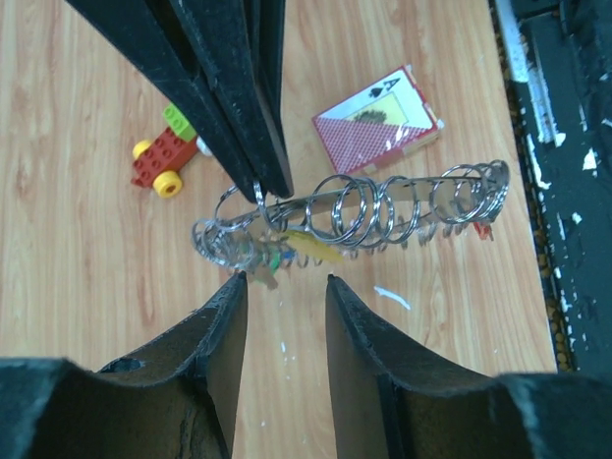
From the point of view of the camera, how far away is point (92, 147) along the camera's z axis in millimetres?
491

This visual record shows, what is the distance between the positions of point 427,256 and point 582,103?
163mm

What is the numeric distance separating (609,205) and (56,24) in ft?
2.126

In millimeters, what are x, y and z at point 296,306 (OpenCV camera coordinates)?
(-9, 69, 380)

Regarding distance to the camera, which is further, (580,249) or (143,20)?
(580,249)

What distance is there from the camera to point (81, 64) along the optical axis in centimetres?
51.9

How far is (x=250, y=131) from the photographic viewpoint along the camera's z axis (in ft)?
0.393

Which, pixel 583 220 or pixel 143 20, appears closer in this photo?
pixel 143 20

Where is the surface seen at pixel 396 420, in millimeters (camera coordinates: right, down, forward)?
(12, 25, 55)

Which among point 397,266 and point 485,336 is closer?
point 485,336

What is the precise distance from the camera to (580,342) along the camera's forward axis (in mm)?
307

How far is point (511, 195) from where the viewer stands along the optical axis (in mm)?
338

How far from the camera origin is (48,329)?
1.552ft

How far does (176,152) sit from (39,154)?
23.4 cm

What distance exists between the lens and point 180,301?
42.1cm

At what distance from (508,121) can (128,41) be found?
0.322 m

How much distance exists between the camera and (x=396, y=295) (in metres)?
0.353

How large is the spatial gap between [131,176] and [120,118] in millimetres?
74

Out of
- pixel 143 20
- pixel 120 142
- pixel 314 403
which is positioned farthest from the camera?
pixel 120 142

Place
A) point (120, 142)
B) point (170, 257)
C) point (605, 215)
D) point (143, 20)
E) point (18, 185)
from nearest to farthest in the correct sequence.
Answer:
point (143, 20) < point (605, 215) < point (170, 257) < point (120, 142) < point (18, 185)

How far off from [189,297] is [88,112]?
0.878ft

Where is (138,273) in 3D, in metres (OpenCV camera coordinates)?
(-0.178, 0.047, 0.442)

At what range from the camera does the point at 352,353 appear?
8.7 cm
